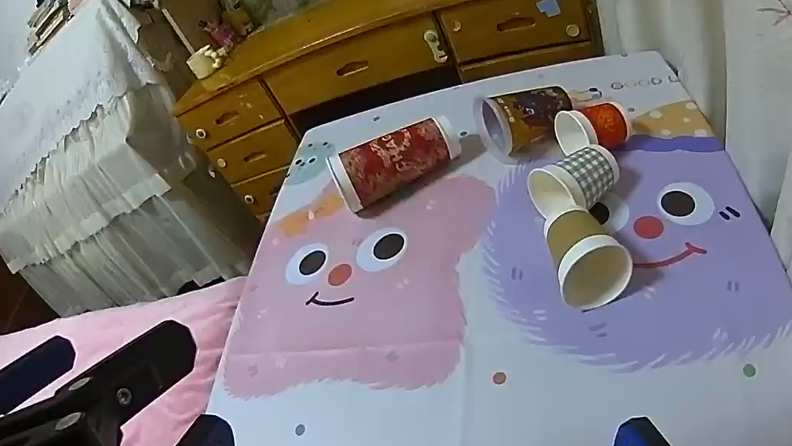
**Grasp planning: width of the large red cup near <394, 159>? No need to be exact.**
0.08 meters

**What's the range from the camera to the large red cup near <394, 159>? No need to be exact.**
0.60 meters

